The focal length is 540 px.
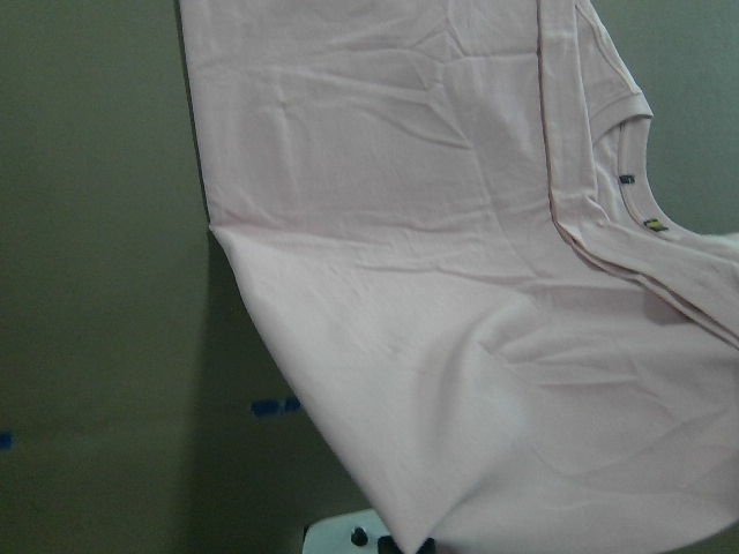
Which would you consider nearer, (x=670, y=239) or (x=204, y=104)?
(x=204, y=104)

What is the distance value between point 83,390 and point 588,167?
15.94 inches

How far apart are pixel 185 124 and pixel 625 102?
34.8 cm

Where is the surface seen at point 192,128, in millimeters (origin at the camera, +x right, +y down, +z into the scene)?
(-120, -102, 362)

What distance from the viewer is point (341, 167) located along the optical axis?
15.15 inches

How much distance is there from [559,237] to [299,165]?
211 millimetres

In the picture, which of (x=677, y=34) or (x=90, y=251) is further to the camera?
(x=677, y=34)

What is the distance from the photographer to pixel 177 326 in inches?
14.07

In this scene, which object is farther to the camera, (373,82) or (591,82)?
(591,82)

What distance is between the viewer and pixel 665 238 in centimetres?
44.3

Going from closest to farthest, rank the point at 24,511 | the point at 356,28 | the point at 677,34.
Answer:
the point at 24,511 → the point at 356,28 → the point at 677,34

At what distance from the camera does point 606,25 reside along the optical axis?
44.1cm

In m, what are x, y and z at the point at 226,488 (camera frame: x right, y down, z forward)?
(-0.097, 0.141, 0.363)

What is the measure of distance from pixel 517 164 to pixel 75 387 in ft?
1.151

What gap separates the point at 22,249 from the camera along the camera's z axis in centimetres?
33.6

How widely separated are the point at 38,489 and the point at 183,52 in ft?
0.978

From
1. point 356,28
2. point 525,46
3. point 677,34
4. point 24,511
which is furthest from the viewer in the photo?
point 677,34

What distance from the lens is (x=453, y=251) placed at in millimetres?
404

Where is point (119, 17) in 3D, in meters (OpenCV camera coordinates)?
(-0.164, -0.172, 0.351)

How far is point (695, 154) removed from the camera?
46.0cm

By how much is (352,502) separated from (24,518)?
210mm

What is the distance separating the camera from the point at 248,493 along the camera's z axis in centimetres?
36.7

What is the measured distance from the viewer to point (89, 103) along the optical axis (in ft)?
1.136
